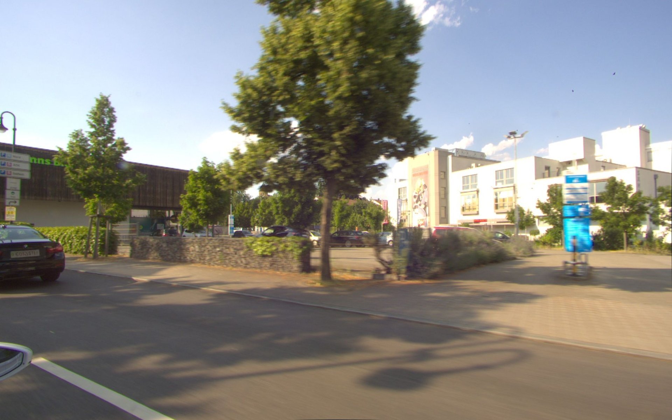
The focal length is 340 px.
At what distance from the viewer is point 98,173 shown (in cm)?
1309

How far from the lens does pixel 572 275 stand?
369 inches

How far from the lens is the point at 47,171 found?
38.0 m

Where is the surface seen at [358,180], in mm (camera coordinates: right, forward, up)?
(602, 9432, 945)

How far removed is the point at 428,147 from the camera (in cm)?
929

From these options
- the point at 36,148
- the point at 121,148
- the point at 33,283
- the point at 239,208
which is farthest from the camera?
the point at 239,208

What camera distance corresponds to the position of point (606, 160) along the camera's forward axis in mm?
58341

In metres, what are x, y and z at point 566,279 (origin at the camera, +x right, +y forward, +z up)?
(6.24, 9.33, -1.63)

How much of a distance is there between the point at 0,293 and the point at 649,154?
76.9 meters

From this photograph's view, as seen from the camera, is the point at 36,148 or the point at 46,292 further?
the point at 36,148

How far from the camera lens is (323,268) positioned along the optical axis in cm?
800

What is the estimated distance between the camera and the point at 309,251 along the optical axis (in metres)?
9.63

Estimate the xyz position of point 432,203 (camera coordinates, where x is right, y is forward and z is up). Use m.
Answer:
(17.86, 64.01, 2.26)

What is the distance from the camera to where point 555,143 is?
53.6m

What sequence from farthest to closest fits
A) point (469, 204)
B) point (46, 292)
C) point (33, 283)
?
1. point (469, 204)
2. point (33, 283)
3. point (46, 292)

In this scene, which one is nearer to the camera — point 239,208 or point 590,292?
point 590,292

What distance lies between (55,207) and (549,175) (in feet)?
221

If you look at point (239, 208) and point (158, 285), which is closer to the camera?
point (158, 285)

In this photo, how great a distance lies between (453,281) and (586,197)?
7731 mm

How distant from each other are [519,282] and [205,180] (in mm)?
18689

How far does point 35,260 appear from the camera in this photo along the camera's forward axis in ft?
23.2

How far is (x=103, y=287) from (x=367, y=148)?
21.6ft

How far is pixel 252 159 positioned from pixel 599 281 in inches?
391
